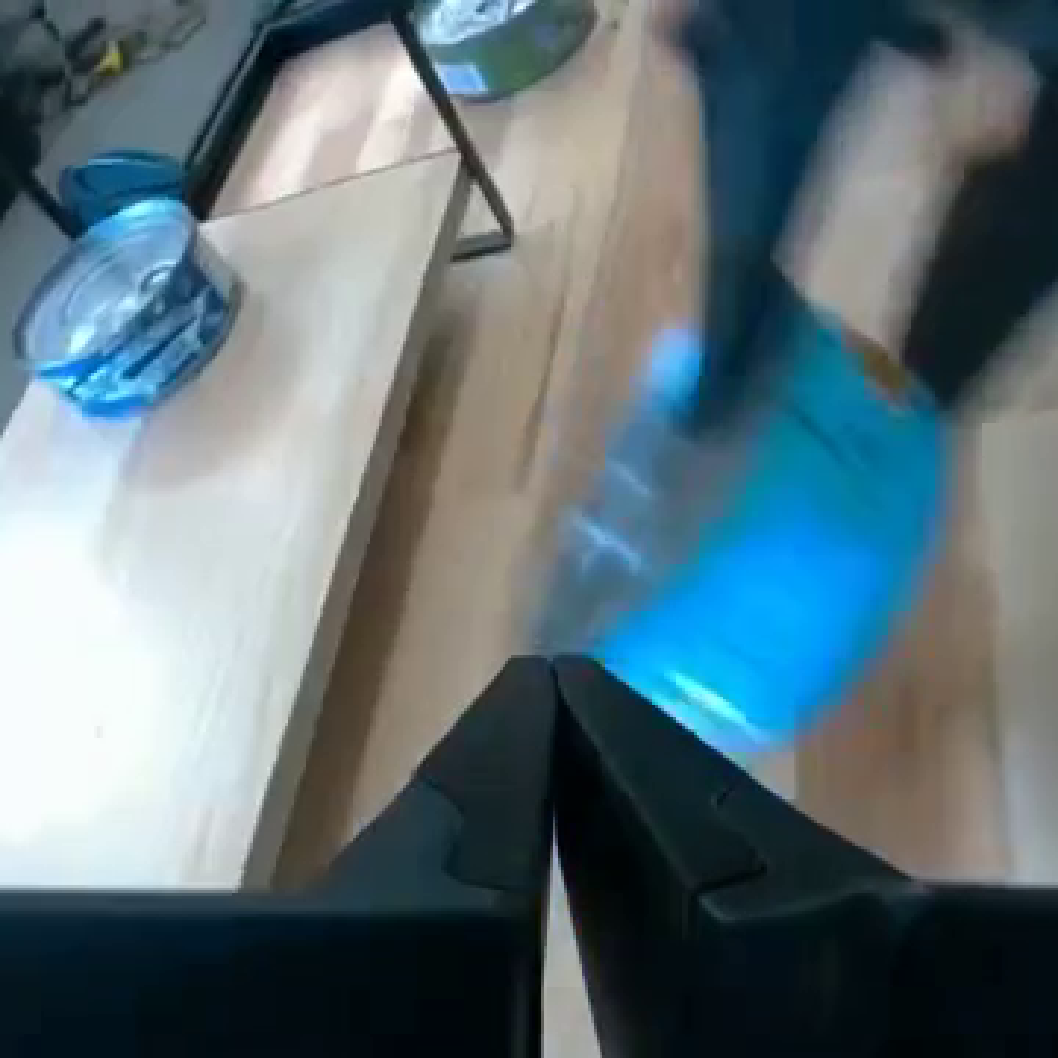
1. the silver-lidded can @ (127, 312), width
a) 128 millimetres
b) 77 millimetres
b
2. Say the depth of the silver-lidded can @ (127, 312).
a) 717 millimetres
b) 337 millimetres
b
